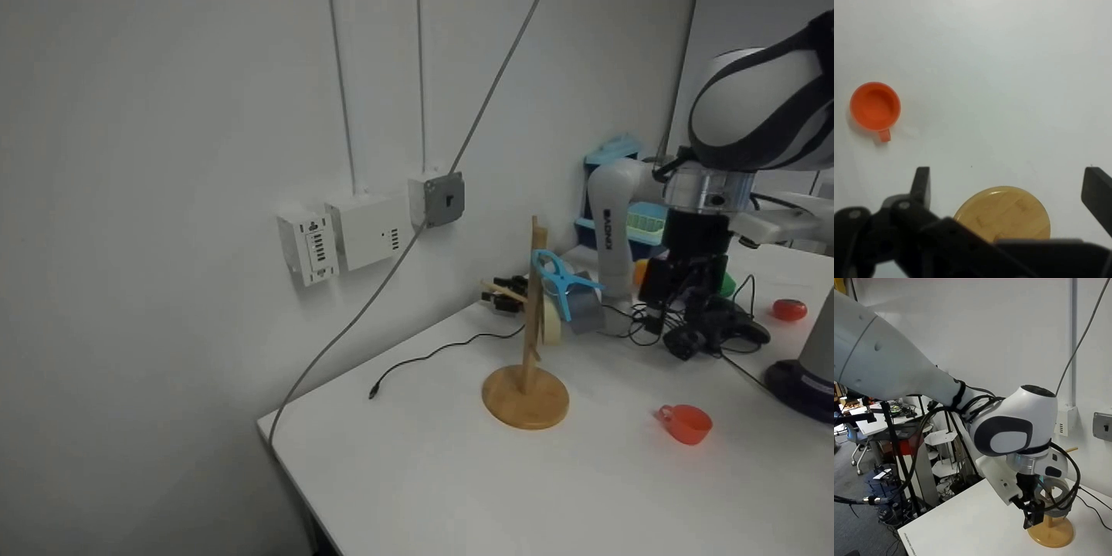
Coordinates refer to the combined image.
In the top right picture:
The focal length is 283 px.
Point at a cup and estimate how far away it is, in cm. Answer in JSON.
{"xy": [875, 107], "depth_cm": 36.5}
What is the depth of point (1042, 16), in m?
0.385
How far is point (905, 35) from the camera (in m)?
0.361
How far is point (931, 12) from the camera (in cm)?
36.0
